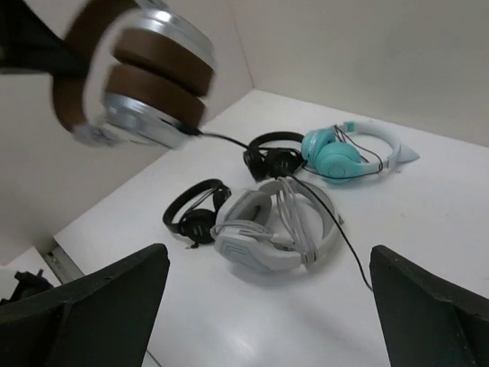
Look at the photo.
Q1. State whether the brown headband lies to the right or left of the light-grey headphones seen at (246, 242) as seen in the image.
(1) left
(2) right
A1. (1) left

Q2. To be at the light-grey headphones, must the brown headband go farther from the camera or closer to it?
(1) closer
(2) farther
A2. (2) farther

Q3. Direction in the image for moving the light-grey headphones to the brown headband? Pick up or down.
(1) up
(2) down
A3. (1) up

